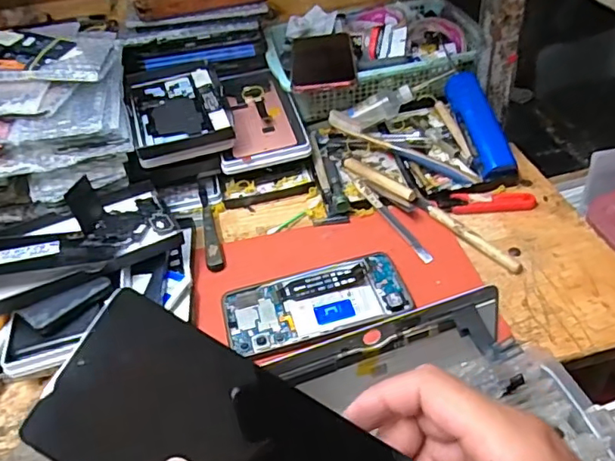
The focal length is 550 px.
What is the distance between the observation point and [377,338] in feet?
1.076

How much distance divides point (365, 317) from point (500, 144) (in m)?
0.243

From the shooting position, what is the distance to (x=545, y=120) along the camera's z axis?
0.935 metres

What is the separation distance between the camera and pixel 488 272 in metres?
0.501

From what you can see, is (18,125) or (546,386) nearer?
(546,386)

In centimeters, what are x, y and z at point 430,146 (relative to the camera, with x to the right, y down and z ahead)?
(13.8, -9.4, 62.4)

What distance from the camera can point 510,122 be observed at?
3.150 feet

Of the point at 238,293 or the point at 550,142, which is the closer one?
the point at 238,293

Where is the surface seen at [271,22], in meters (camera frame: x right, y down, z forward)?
(-0.049, -0.285, 0.757)

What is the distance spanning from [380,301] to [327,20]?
1.418 ft

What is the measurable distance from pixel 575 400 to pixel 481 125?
30.7 cm

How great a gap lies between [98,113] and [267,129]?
0.598 ft

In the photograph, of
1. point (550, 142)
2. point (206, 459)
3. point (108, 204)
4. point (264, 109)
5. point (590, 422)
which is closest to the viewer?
point (590, 422)

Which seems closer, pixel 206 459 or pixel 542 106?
pixel 206 459

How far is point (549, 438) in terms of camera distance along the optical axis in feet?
0.704

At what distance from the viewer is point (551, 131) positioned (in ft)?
3.000

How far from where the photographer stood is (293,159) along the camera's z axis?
0.601 metres

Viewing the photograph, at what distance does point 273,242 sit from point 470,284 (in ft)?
0.628

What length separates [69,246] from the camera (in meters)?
0.510

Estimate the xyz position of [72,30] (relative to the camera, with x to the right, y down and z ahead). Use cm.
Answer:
(-25.8, -22.0, 60.7)

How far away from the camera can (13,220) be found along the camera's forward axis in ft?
1.820

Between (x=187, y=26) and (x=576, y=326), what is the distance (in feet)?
1.729

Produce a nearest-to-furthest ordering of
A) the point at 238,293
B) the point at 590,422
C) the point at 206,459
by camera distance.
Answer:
the point at 590,422 < the point at 206,459 < the point at 238,293
